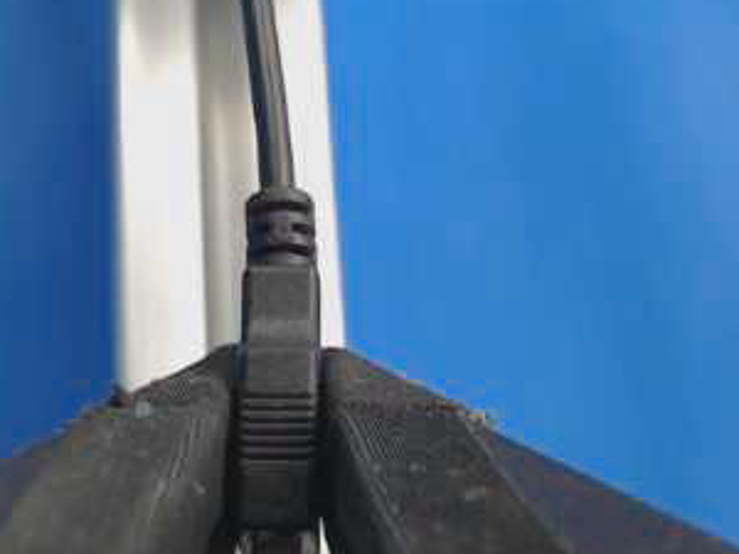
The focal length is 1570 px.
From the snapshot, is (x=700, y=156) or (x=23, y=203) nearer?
(x=23, y=203)

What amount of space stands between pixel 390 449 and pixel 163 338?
9.5 cm

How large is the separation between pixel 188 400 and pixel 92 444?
0.020 m

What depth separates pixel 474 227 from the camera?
0.249 meters

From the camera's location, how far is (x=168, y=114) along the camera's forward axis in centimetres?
22.1

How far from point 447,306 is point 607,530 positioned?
0.501 ft

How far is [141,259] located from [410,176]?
5.9 centimetres

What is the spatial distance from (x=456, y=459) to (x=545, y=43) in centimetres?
17.3

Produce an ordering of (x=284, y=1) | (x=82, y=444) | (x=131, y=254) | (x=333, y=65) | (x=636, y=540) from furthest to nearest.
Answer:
1. (x=333, y=65)
2. (x=284, y=1)
3. (x=131, y=254)
4. (x=82, y=444)
5. (x=636, y=540)

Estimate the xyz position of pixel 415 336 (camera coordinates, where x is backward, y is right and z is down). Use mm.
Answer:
(-237, 7, 9)

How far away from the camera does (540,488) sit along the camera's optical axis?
0.099 m

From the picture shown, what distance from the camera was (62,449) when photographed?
0.106 m

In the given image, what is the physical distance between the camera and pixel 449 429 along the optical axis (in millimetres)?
116

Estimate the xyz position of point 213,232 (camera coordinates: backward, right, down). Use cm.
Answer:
(-21.7, -2.2, -0.6)

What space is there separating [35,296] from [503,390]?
0.232ft

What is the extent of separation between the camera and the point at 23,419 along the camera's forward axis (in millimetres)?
217

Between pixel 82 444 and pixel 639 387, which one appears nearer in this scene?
pixel 82 444

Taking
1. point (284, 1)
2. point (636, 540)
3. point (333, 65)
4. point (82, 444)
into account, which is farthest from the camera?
point (333, 65)

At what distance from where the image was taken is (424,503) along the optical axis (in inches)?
3.76

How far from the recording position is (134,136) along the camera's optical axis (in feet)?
0.712

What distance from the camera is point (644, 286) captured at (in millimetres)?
250

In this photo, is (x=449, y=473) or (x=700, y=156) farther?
(x=700, y=156)

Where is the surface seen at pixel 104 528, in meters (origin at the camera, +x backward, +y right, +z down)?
(-0.088, -0.015, 0.014)
